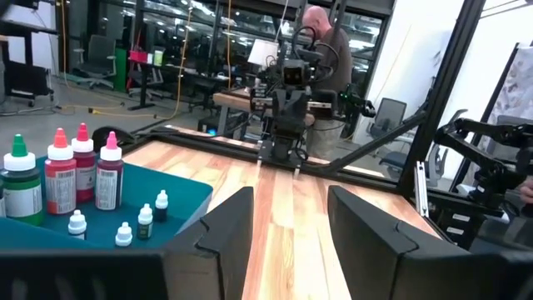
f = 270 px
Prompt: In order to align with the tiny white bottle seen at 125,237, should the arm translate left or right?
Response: Left.

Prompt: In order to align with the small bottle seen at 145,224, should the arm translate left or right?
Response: Left.

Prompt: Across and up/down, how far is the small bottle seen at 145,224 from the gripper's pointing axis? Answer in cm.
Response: Left: 17.6 centimeters, down: 15.8 centimeters.

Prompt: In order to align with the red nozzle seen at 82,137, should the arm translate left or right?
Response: Left.

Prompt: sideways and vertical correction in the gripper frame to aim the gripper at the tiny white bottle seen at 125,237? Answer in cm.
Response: Left: 17.9 centimeters, down: 14.5 centimeters.

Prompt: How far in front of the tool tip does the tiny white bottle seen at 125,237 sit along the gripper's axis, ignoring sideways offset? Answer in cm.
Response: About 16.5 centimeters.

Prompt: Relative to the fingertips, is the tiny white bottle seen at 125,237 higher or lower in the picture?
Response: Lower.

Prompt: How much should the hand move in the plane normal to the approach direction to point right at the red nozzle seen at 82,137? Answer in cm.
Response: Left: 29.1 centimeters, down: 6.1 centimeters.

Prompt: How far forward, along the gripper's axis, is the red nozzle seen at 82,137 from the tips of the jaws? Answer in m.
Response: About 0.289 meters.

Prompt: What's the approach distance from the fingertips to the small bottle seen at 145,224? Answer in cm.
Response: About 20.9 centimeters.

